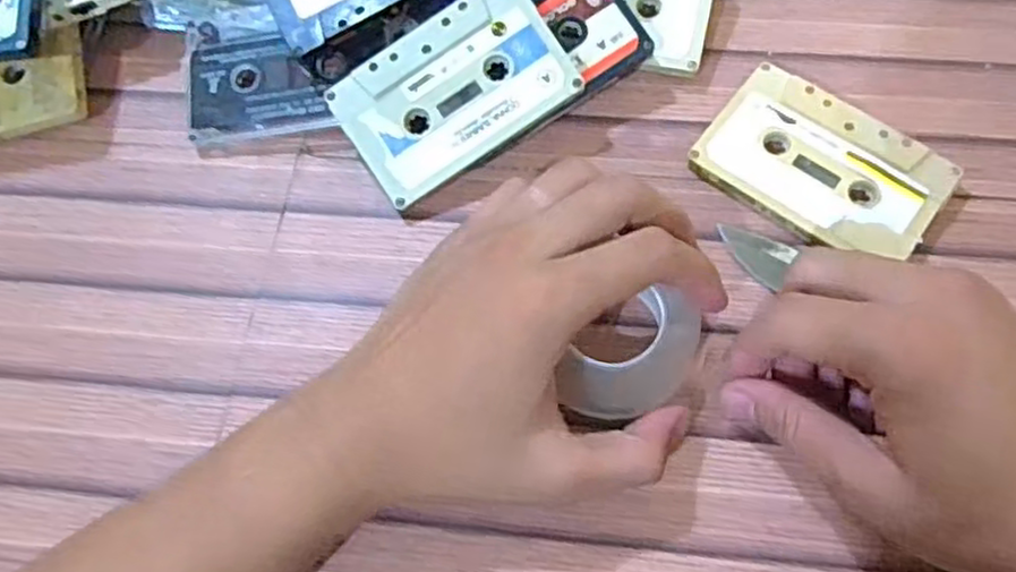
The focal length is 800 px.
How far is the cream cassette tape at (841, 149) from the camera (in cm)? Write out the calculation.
Opposite edges: (714, 117), (926, 233)
Physical size ≈ 10.6 cm
Size in the image = √((926 − 714)² + (233 − 117)²) = 242 px
Distance = focal length × physical size ÷ size in the image = 800 × 10.6 ÷ 242 = 35.0 cm
